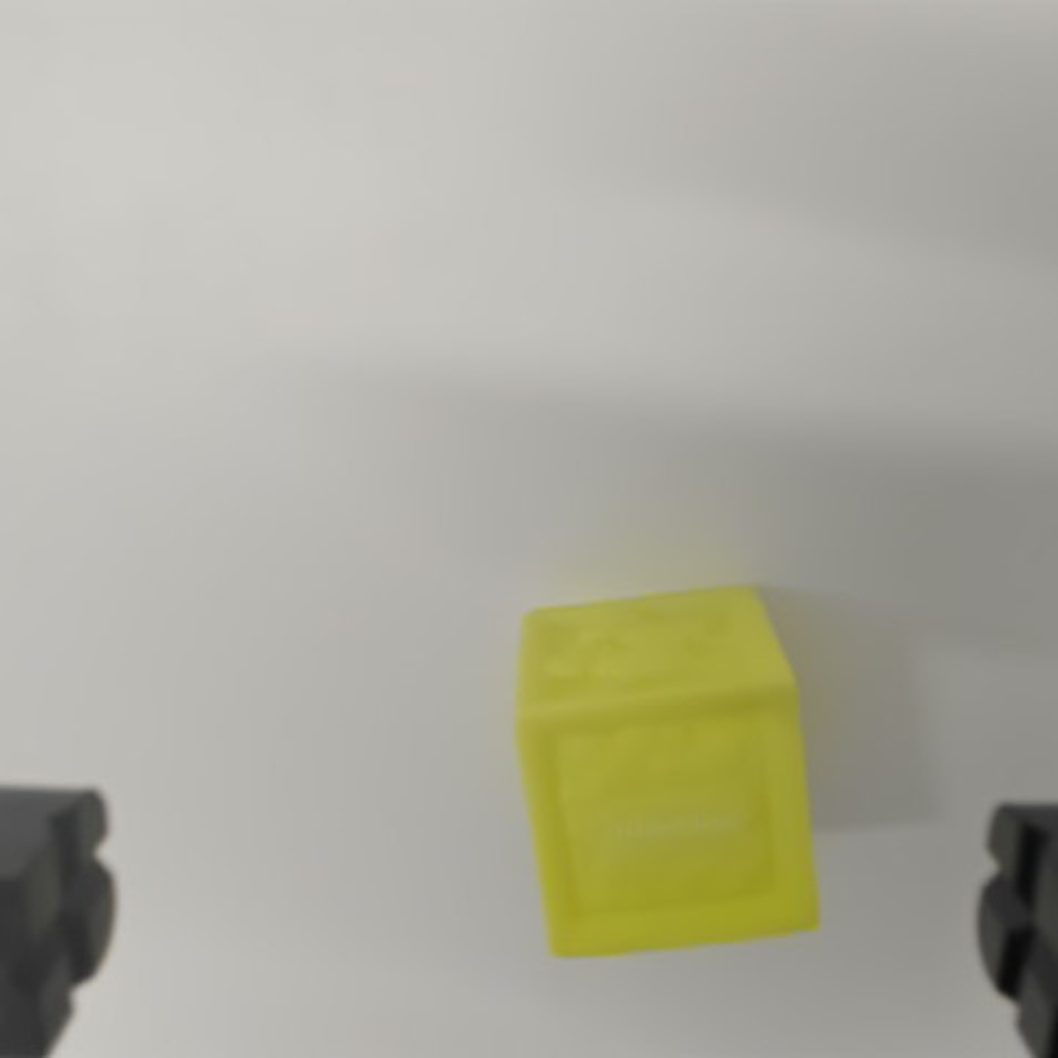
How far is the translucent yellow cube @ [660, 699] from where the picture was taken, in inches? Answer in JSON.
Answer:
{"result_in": 8.3}
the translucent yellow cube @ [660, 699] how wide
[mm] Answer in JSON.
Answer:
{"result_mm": 53}
